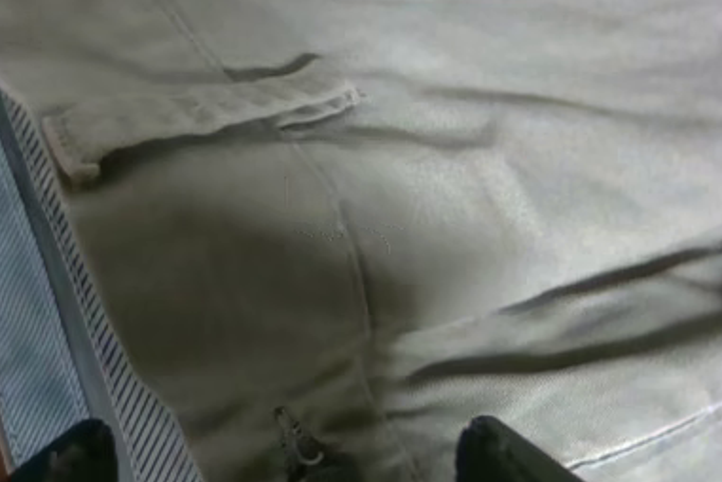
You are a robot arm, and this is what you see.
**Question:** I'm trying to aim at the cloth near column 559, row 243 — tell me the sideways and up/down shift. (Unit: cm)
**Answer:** 6.7 cm right and 0.3 cm up

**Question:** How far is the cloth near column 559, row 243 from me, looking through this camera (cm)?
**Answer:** 15.0 cm

